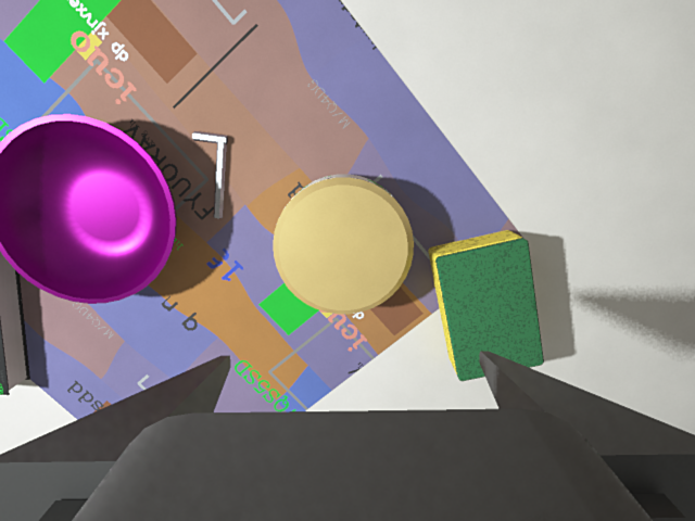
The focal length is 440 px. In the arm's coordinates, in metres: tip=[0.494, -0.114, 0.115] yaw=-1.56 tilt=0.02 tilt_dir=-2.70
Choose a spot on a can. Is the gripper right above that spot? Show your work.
Can: pixel (343, 244)
Where the gripper would land: (351, 255)
Gap right in the picture ≈ -0.005 m
Gap up in the picture ≈ 0.007 m
Picture right, in the arm's axes = (cos(yaw), sin(yaw)) = (cos(-1.56), sin(-1.56)) = (0.011, -1.000)
Picture up, in the arm's axes = (-sin(yaw), cos(yaw)) = (1.000, 0.011)
Move = gap right · picture right + gap up · picture up = -0.005 · (0.011, -1.000) + 0.007 · (1.000, 0.011) = (0.007, 0.005) m
Target = tip + move = (0.494, -0.114) + (0.007, 0.005) = (0.501, -0.109) m
Distance to move = √(0.007² + 0.005²) = 0.009 m
Lined up (within 0.02 m)? 0.009 < 0.02, so yes
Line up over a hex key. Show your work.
Hex key: pixel (219, 166)
Where the gripper would land: (351, 255)
Gap right in the picture ≈ -0.082 m
Gap up in the picture ≈ 0.052 m
Picture right, in the arm's axes = (cos(yaw), sin(yaw)) = (cos(-1.56), sin(-1.56)) = (0.011, -1.000)
Picture up, in the arm's axes = (-sin(yaw), cos(yaw)) = (1.000, 0.011)
Move = gap right · picture right + gap up · picture up = -0.082 · (0.011, -1.000) + 0.052 · (1.000, 0.011) = (0.051, 0.083) m
Target = tip + move = (0.494, -0.114) + (0.051, 0.083) = (0.545, -0.031) m
Distance to move = √(0.051² + 0.083²) = 0.097 m
Already lined up (within 0.02 m)? 0.097 ≥ 0.02, so no
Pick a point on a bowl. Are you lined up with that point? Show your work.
Bowl: pixel (83, 210)
Where the gripper would land: (351, 255)
Gap right in the picture ≈ -0.175 m
Gap up in the picture ≈ 0.026 m
Picture right, in the arm's axes = (cos(yaw), sin(yaw)) = (cos(-1.56), sin(-1.56)) = (0.011, -1.000)
Picture up, in the arm's axes = (-sin(yaw), cos(yaw)) = (1.000, 0.011)
Move = gap right · picture right + gap up · picture up = -0.175 · (0.011, -1.000) + 0.026 · (1.000, 0.011) = (0.024, 0.175) m
Target = tip + move = (0.494, -0.114) + (0.024, 0.175) = (0.518, 0.061) m
Distance to move = √(0.024² + 0.175²) = 0.177 m
Lined up (within 0.02 m)? 0.177 ≥ 0.02, so no
